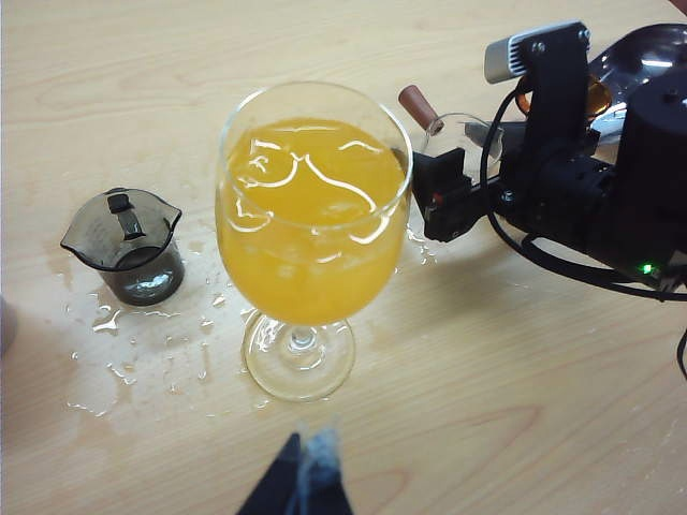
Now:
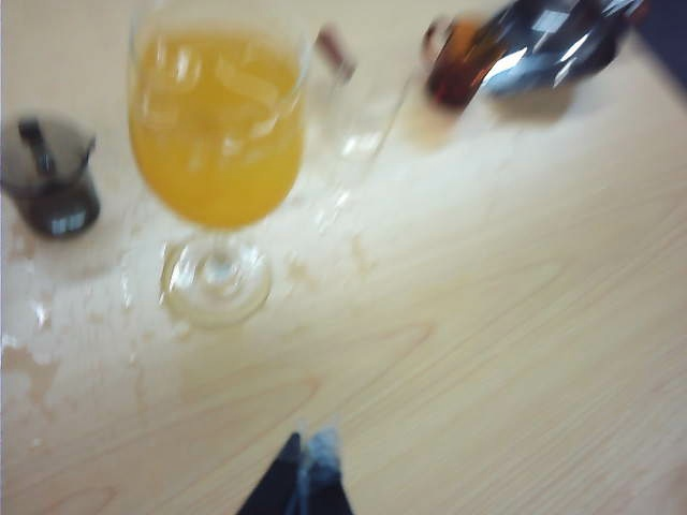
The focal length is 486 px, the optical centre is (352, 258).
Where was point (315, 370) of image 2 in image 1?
[404, 459]
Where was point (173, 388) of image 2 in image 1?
[252, 475]
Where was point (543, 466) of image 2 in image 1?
out of view
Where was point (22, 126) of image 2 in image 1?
[110, 198]
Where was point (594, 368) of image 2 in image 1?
out of view
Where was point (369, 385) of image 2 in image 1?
[467, 479]
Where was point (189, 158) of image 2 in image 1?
[278, 261]
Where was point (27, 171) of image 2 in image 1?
[114, 239]
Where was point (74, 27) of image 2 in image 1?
[162, 86]
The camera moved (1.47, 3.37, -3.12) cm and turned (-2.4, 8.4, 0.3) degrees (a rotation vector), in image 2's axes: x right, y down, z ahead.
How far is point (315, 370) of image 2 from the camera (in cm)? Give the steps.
In image 1: (404, 459)
Lens distortion: small
With the camera's turn undone = (404, 459) rotated by (2.4, -8.4, -0.3) degrees = (333, 435)
Shift in y = 435 - 370 = 65 px
Pixels from centre = 435 - 258 = 177 px
Depth = (focal length * move down - pixels from centre * move ahead) / shift = (486 * 3.37 - 177 * (-3.12)) / 65 = (1637.82 - (-552.24)) / 65 = 2190.06 / 65 = 33.7 cm
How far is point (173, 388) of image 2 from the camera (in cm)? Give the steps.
In image 1: (252, 475)
Lens distortion: small
With the camera's turn undone = (252, 475) rotated by (2.4, -8.4, -0.3) degrees = (179, 460)
Shift in y = 460 - 388 = 72 px
Pixels from centre = 460 - 258 = 202 px
Depth = (focal length * move down - pixels from centre * move ahead) / shift = (486 * 3.37 - 202 * (-3.12)) / 72 = (1637.82 - (-630.24)) / 72 = 2268.06 / 72 = 31.5 cm
